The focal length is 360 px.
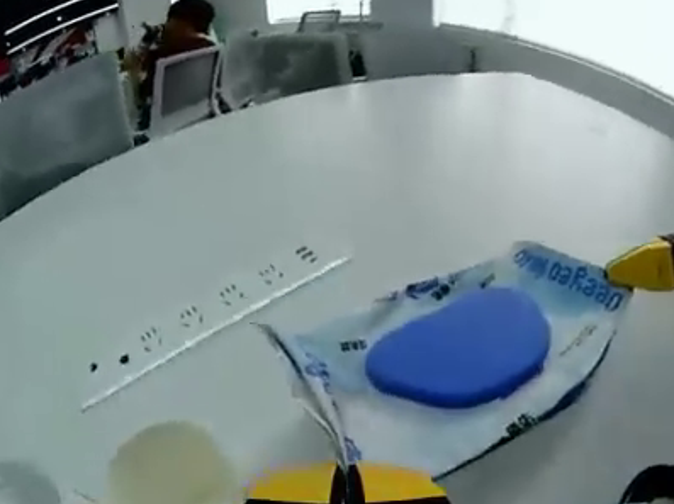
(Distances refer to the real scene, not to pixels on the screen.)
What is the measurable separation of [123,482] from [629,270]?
0.914 ft

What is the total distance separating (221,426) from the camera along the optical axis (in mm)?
224

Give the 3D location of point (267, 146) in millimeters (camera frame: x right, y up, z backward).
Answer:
(-120, 181, -591)

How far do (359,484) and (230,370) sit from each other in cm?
19.9

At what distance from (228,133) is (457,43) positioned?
2195 mm

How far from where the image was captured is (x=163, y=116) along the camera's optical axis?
153.6cm

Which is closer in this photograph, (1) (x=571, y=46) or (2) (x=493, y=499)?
(2) (x=493, y=499)

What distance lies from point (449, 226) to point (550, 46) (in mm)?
2164

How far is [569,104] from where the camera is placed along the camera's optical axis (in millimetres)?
844

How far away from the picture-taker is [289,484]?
83mm

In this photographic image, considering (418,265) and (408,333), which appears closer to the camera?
(408,333)

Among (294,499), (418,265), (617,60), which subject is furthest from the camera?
(617,60)

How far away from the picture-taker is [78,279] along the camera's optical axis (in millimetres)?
375

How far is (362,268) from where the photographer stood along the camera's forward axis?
33.7cm

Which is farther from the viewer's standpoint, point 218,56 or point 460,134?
point 218,56

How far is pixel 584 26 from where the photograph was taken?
55.65 inches

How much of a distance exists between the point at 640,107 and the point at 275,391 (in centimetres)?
216.7

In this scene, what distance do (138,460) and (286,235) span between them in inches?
11.24

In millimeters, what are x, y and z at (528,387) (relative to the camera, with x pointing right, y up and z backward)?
(92, -64, -147)

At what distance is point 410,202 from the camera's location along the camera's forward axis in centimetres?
41.7

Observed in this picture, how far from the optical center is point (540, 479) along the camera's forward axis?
16.9 cm

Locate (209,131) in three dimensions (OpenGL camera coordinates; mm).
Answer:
(-272, 261, -708)

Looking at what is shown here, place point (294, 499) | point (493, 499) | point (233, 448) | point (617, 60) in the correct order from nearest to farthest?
point (294, 499) < point (493, 499) < point (233, 448) < point (617, 60)
